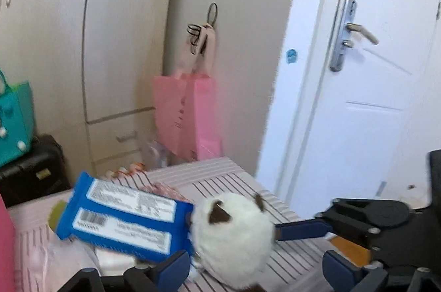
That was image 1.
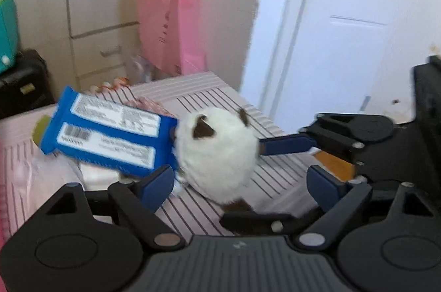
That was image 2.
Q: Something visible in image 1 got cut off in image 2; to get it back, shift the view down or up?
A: up
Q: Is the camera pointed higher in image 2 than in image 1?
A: no
